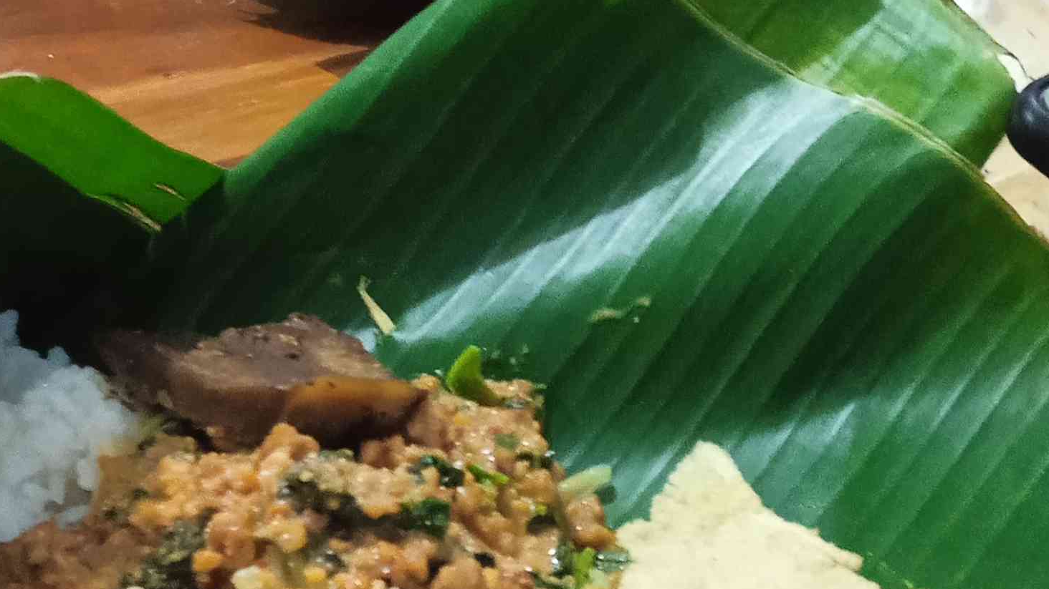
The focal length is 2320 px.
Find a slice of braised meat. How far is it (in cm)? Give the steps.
Location: (264, 382)
Opposite edges: (102, 361), (417, 396)
Apparent size = sqrt((417 - 102)^2 + (396 - 361)^2) = 317 px
Real size ≈ 6.0 cm
Depth = focal length * real size / apparent size = 2320 * 6.0 / 317 = 43.9 cm
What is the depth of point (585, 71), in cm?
48.1
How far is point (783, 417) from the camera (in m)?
0.466
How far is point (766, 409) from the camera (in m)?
0.466
